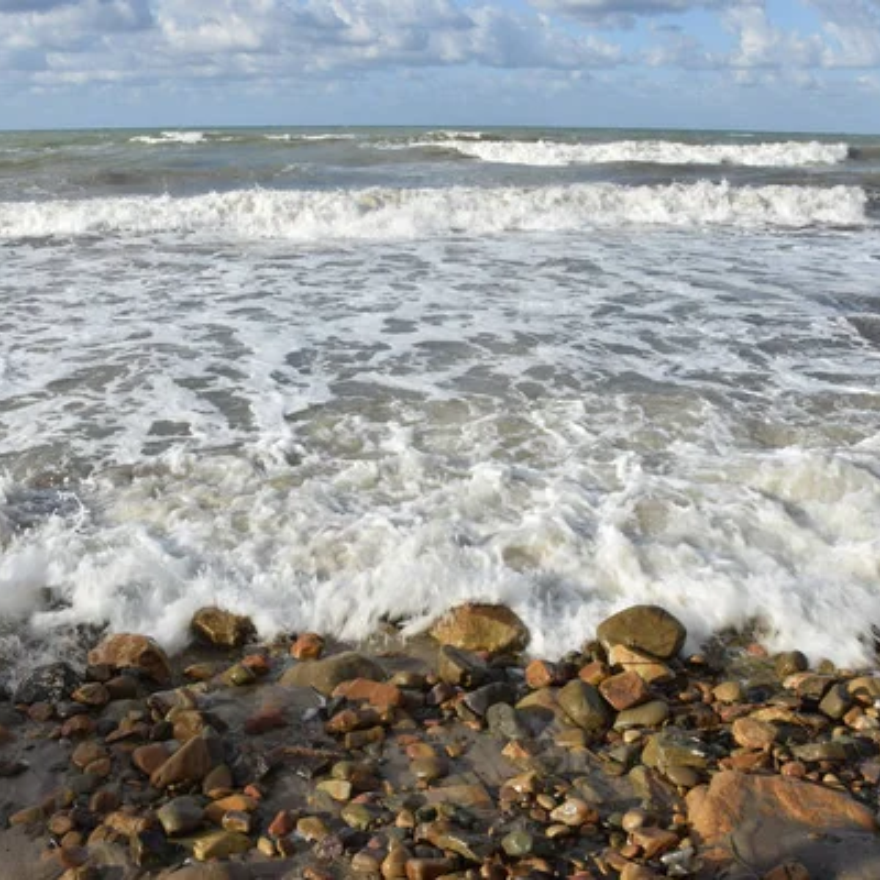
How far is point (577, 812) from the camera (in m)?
2.921
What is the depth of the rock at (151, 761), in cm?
320.0
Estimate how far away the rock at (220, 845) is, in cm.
283.6
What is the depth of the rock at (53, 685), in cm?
366.2
